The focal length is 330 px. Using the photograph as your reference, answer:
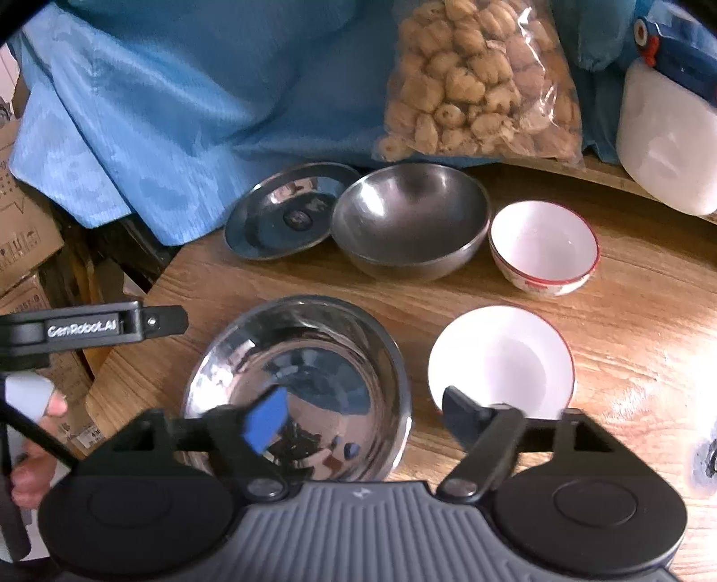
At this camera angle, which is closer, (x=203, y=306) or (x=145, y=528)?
(x=145, y=528)

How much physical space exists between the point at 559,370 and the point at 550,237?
0.123 meters

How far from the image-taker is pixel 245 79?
29.1 cm

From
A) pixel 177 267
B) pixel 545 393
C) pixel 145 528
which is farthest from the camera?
pixel 177 267

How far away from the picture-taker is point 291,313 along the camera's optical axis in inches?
9.71

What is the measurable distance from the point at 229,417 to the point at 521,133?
0.791 feet

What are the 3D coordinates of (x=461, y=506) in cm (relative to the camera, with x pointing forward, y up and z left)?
(4.9, -3.5, -1.7)

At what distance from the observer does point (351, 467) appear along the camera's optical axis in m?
0.189

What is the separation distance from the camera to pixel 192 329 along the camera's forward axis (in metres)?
0.300

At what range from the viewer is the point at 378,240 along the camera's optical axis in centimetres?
27.4

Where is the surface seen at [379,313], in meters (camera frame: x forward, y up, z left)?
(0.262, -0.003, -0.013)

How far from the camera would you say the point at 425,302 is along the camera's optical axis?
25.7cm

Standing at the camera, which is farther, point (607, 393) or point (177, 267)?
point (177, 267)

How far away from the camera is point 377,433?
7.49 inches

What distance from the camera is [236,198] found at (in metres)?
0.389

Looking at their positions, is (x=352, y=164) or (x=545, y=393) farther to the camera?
(x=352, y=164)

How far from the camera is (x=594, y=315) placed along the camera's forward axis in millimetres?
212

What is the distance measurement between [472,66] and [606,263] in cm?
19.9

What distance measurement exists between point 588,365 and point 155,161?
47.1cm

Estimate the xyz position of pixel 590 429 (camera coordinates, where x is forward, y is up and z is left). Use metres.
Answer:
(0.071, -0.033, -0.063)

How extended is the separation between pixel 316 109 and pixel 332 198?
11.2 centimetres

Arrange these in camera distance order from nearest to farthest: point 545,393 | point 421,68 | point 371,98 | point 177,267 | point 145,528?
point 145,528, point 545,393, point 421,68, point 371,98, point 177,267

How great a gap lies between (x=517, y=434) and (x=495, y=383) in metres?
0.132
